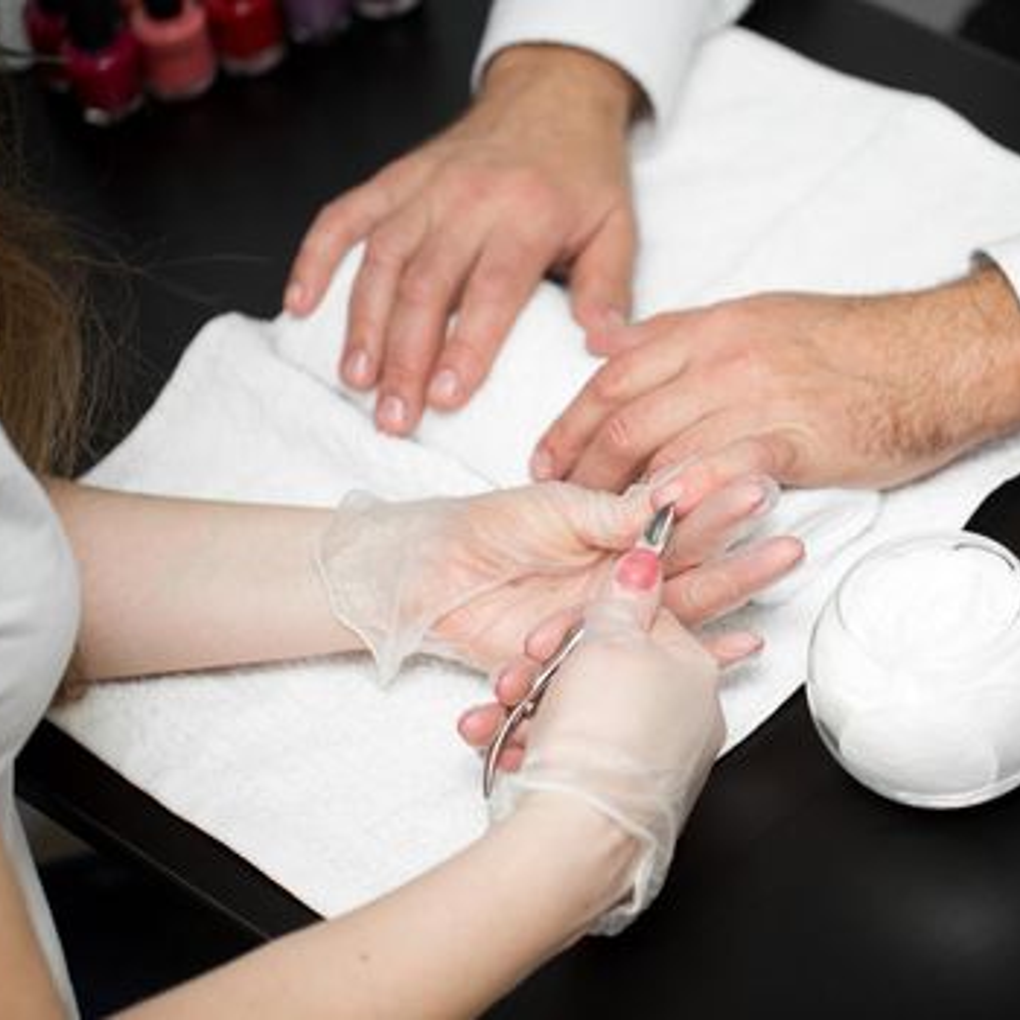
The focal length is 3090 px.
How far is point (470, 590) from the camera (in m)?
1.144
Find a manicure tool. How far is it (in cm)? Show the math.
Pixel: (561, 657)
Edge pixels: (485, 797), (671, 505)
Size in the image = sqrt((671 - 485)^2 + (797 - 505)^2) = 346 px
Actual size: about 12.4 cm
Distance from the camera = focal length * actual size / size in the image = 3090 * 12.4 / 346 = 110.7 cm
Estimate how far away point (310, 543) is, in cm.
116.9
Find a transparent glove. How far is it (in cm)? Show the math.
Pixel: (523, 566)
Edge pixels: (324, 584), (797, 543)
Size in the image = sqrt((797 - 324)^2 + (584 - 543)^2) = 475 px
Actual size: about 17.5 cm
Distance from the camera = focal length * actual size / size in the image = 3090 * 17.5 / 475 = 113.8 cm
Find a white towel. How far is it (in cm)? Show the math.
Pixel: (298, 441)
Edge pixels: (150, 791), (954, 118)
Size in the image = sqrt((954 - 150)^2 + (791 - 118)^2) = 1048 px
Actual size: about 41.8 cm
Distance from the camera = focal length * actual size / size in the image = 3090 * 41.8 / 1048 = 123.2 cm
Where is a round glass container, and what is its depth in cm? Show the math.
Pixel: (942, 671)
Edge pixels: (934, 534), (951, 805)
Size in the image = sqrt((951 - 934)^2 + (805 - 534)^2) = 272 px
Actual size: about 9.2 cm
Distance from the camera = focal length * actual size / size in the image = 3090 * 9.2 / 272 = 104.5 cm
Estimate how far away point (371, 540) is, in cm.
116.0
